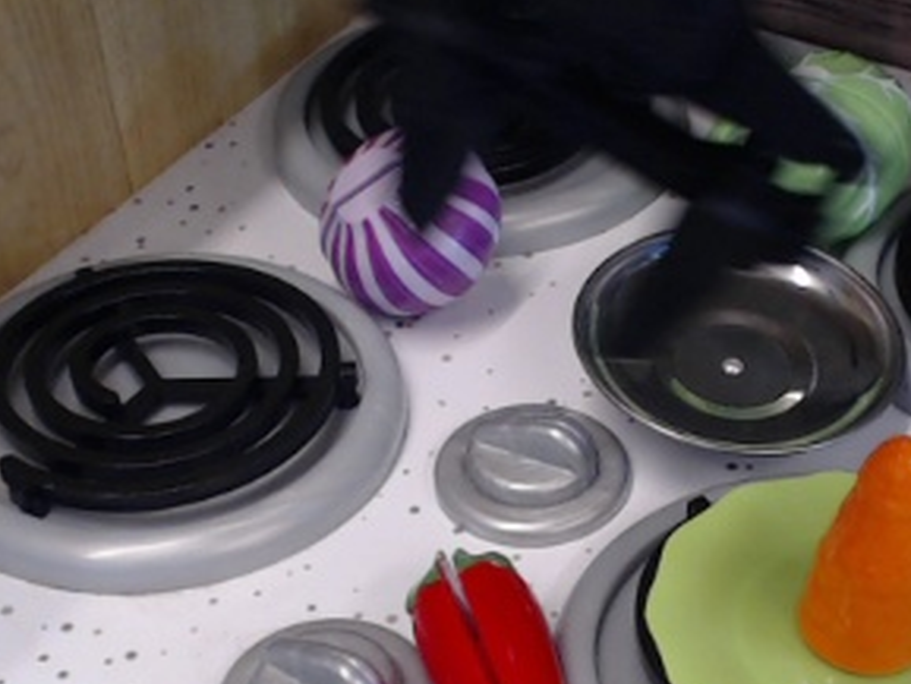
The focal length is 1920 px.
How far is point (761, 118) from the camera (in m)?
0.348
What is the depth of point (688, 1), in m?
0.335
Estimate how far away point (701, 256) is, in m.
0.367
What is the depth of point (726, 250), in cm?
36.4
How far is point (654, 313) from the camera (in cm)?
38.1
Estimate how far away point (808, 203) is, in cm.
36.7
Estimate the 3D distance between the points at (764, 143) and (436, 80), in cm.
6.3
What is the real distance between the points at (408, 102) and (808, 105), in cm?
7.7
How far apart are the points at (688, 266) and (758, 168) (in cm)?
2.3
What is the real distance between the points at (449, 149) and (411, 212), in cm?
2.0
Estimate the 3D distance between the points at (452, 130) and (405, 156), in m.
0.014
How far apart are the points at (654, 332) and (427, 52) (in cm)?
7.0
